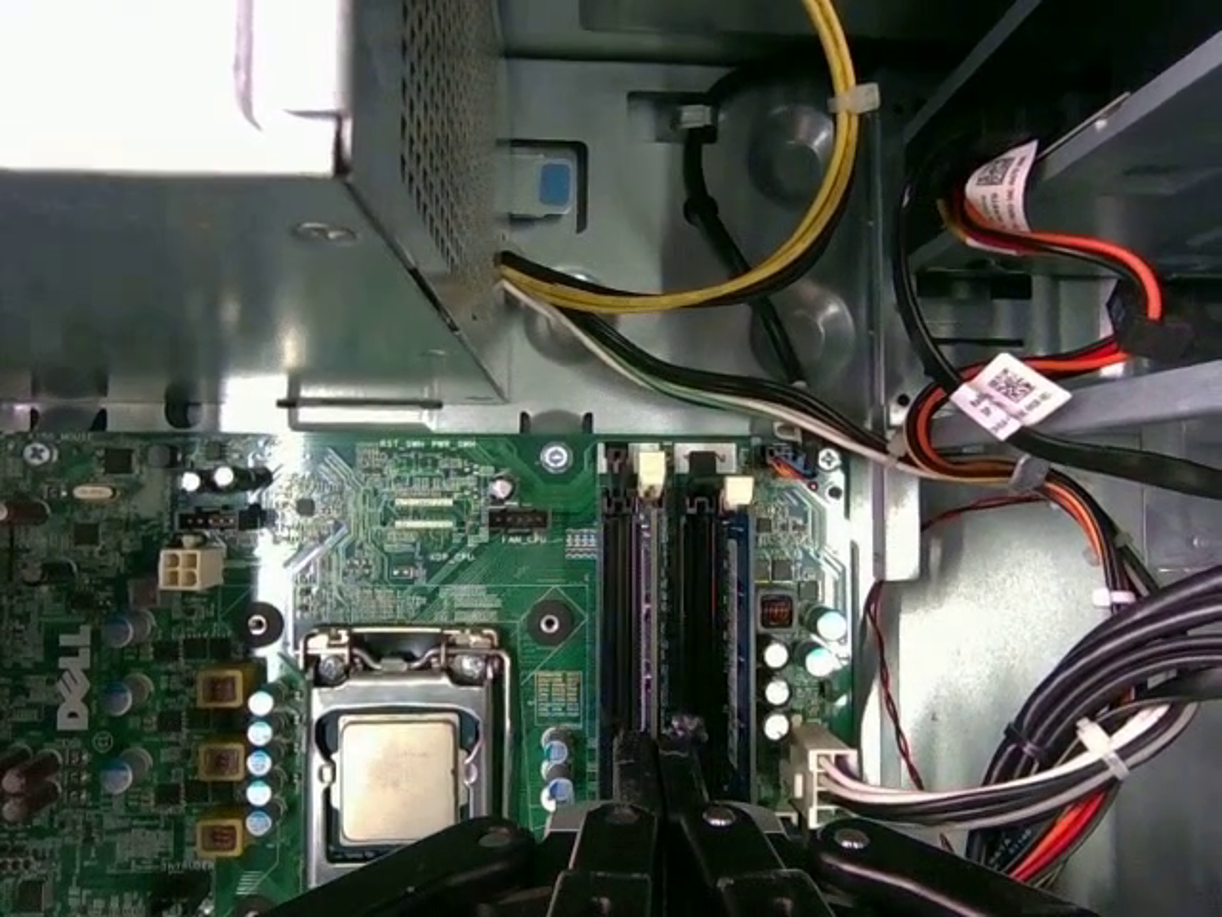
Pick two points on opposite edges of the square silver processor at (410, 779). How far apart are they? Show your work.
True span ≈ 3.1 cm
Endpoints: (336, 781), (458, 778)
Span in pixels = √((458 − 336)² + (781 − 778)²) = 122 px
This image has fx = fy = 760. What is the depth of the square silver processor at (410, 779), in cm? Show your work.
Distance = focal length × true span / span in pixels = 760 × 3.1 / 122 = 19.3 cm
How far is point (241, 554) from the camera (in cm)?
19.6
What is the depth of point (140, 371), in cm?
15.4
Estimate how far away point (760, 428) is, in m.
0.21
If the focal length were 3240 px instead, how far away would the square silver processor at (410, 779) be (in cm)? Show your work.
Distance = focal length × true span / span in pixels = 3240 × 3.1 / 122 = 82.3 cm
